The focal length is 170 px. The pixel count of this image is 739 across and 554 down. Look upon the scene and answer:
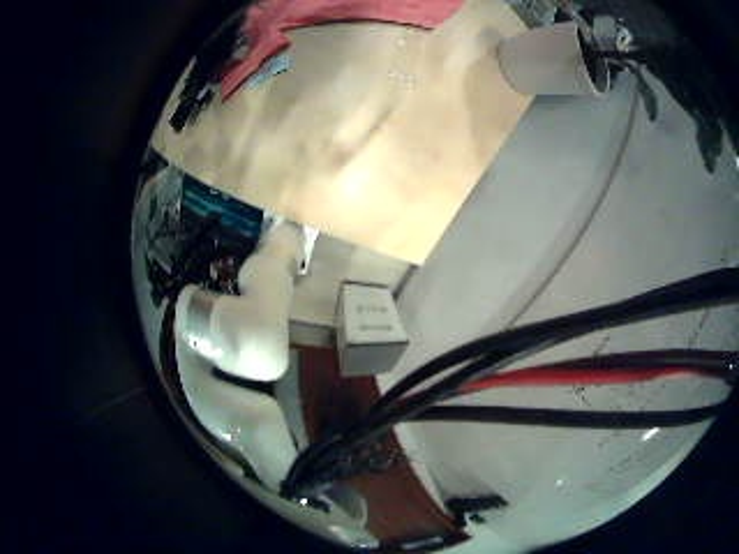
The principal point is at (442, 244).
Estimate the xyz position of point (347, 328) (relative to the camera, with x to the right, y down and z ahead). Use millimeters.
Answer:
(-555, 494, 865)

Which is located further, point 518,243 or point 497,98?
point 518,243

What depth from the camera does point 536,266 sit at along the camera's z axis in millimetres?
671

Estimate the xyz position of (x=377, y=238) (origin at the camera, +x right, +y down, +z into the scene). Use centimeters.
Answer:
(-15.1, -1.2, 38.5)

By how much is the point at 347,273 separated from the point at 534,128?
158.2 centimetres

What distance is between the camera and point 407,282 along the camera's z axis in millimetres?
1315

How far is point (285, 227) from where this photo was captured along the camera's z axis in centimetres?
26.1

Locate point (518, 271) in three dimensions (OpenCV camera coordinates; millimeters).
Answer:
(333, 121, 725)

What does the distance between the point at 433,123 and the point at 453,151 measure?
7.7cm

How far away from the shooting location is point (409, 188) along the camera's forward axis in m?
0.36

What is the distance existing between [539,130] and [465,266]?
90.8cm

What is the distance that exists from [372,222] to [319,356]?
143.9 centimetres

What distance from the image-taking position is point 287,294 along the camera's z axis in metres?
0.19

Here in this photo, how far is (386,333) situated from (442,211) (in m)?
0.90

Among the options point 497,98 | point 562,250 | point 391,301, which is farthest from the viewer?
point 391,301

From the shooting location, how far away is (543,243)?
674 mm

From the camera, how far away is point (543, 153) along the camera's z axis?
2.495 feet

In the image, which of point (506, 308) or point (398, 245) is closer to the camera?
point (398, 245)

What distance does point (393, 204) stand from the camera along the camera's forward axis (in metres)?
0.36

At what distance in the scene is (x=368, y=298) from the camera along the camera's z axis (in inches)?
44.48

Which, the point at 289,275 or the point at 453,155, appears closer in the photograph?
the point at 289,275

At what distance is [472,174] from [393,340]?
1.00m

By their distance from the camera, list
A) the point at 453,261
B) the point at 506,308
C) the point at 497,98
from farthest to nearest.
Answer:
the point at 453,261 → the point at 506,308 → the point at 497,98
